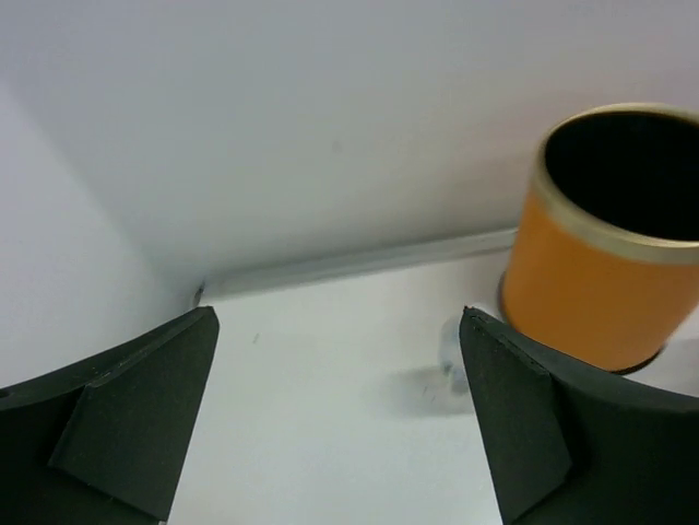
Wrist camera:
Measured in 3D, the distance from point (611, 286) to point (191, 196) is 592 mm.
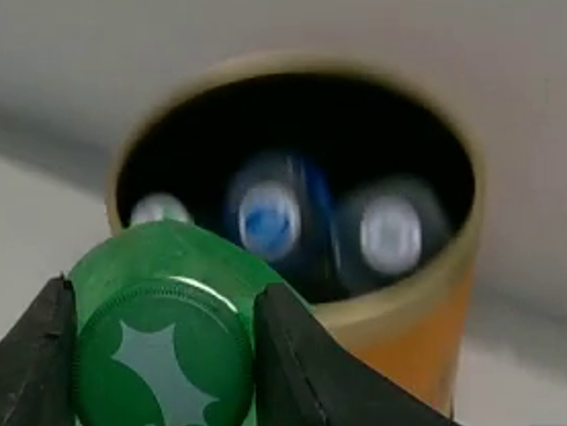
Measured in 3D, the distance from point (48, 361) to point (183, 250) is 49 mm.
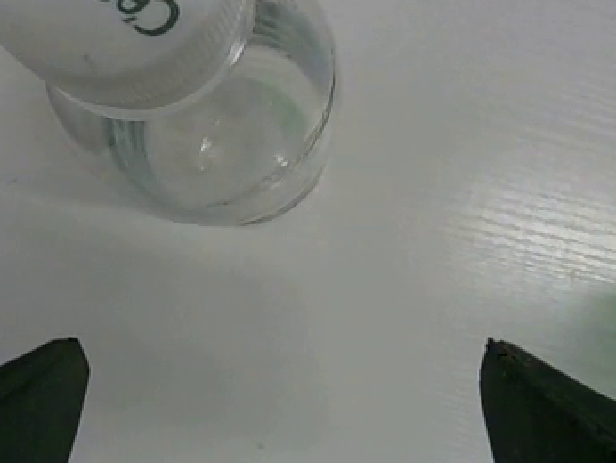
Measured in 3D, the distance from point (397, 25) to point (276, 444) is 190 mm.
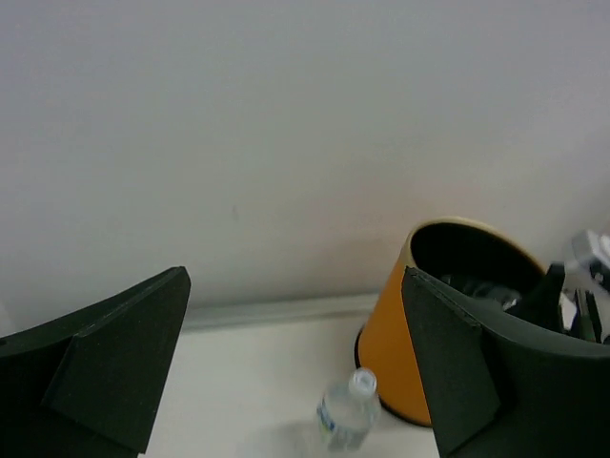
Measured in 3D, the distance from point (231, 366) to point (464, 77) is 600 mm.
